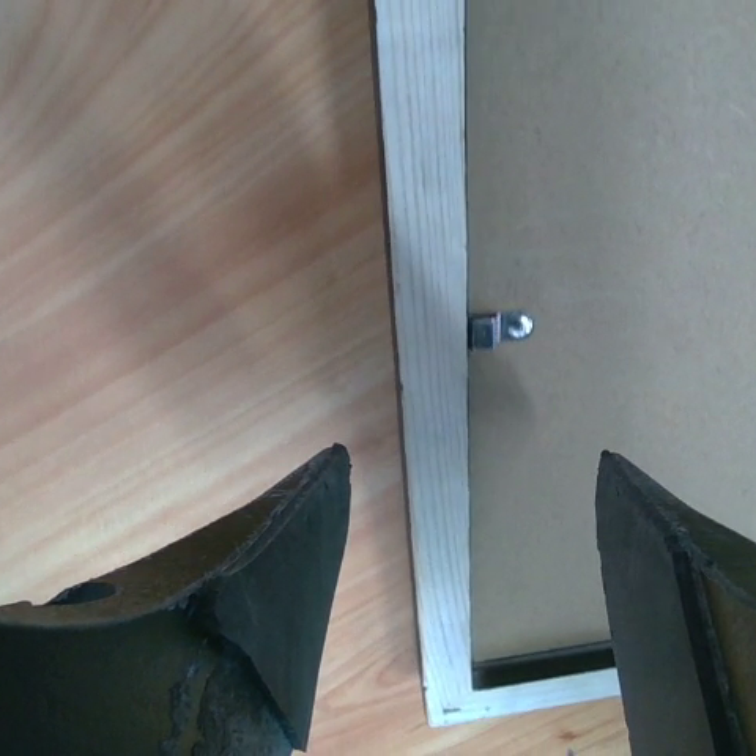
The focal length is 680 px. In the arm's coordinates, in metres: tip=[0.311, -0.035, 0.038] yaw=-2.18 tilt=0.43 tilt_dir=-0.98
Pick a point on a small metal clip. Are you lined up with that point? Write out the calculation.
Small metal clip: pixel (495, 326)
Going straight down, the gripper lands at: (455, 410)
Error right in the picture ≈ 0.010 m
Error up in the picture ≈ 0.020 m
Picture right, in the arm's axes = (cos(yaw), sin(yaw)) = (cos(-2.18), sin(-2.18)) = (-0.572, -0.820)
Picture up, in the arm's axes = (-sin(yaw), cos(yaw)) = (0.820, -0.572)
Move = error right · picture right + error up · picture up = 0.010 · (-0.572, -0.820) + 0.020 · (0.820, -0.572) = (0.011, -0.020) m
New position = tip + move = (0.311, -0.035) + (0.011, -0.020) = (0.322, -0.055) m
Distance to move = √(0.011² + (-0.020)²) = 0.023 m
Lined up (within 0.02 m)? 0.023 ≥ 0.02, so no
